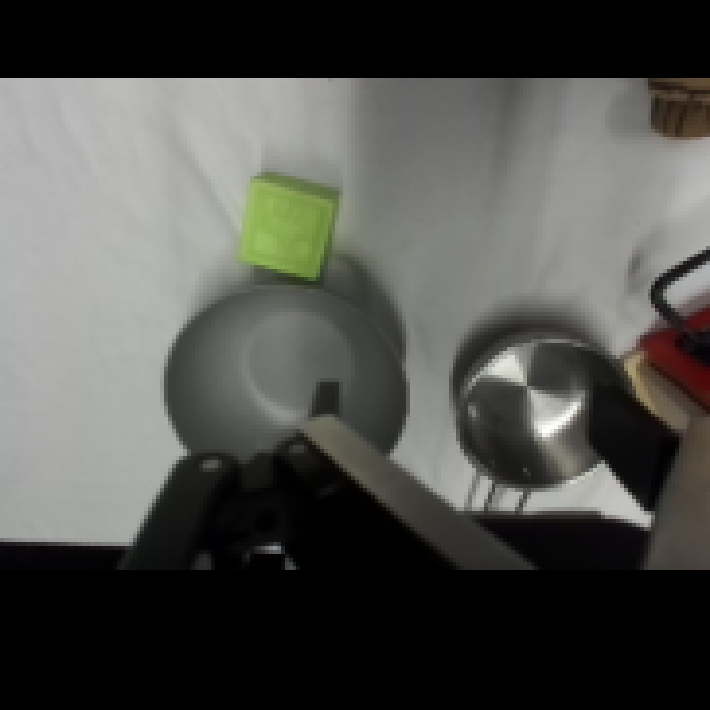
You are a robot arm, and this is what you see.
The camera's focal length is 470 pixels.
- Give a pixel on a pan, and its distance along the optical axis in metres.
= x=524, y=399, 0.391 metres
